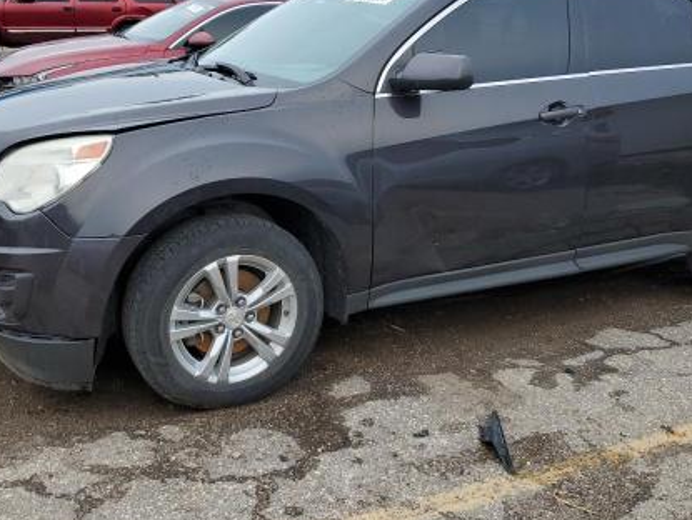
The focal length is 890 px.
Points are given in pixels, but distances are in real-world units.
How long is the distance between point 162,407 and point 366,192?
119 cm

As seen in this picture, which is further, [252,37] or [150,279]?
[252,37]

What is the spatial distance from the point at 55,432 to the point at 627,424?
7.22 ft

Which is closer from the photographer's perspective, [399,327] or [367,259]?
[367,259]

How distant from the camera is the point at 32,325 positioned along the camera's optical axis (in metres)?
3.24

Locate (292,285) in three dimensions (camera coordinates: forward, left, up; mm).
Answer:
(3540, 211, -101)

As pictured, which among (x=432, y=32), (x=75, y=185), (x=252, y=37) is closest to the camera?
(x=75, y=185)

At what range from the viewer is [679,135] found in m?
4.43

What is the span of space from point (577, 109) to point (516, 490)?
1.90m

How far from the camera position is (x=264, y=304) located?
3507mm

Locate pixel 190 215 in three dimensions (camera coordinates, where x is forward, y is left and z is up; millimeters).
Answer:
(3452, 599, 172)

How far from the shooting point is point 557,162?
4071 millimetres

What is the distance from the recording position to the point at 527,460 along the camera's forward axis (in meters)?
3.22

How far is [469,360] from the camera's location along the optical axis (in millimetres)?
4094

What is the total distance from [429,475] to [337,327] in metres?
1.46

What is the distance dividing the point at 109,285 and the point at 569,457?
5.85 feet

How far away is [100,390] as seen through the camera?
3727mm

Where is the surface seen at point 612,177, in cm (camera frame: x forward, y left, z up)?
(425, -130, 40)

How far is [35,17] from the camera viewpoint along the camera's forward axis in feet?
54.7

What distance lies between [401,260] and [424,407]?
2.07 ft

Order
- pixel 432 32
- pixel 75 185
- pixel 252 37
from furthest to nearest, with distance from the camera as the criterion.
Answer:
pixel 252 37
pixel 432 32
pixel 75 185

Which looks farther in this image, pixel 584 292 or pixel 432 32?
pixel 584 292

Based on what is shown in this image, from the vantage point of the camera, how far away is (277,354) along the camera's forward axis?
11.8 feet
